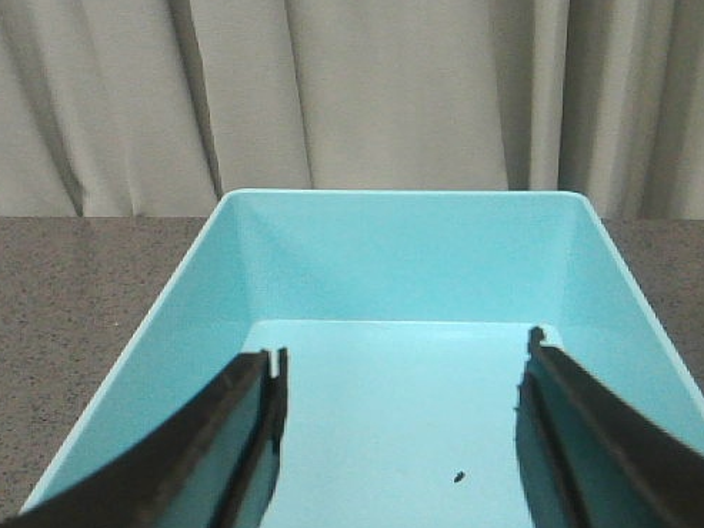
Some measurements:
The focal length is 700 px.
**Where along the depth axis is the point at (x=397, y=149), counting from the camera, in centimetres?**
64.3 cm

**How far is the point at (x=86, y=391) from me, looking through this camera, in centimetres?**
45.5 cm

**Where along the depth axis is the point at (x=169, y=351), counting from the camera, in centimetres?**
35.3 cm

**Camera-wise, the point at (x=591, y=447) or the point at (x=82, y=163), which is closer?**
the point at (x=591, y=447)

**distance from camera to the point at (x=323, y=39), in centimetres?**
61.1 cm

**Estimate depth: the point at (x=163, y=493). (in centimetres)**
7.6 cm

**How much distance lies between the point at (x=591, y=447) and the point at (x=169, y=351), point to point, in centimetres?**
29.2 cm

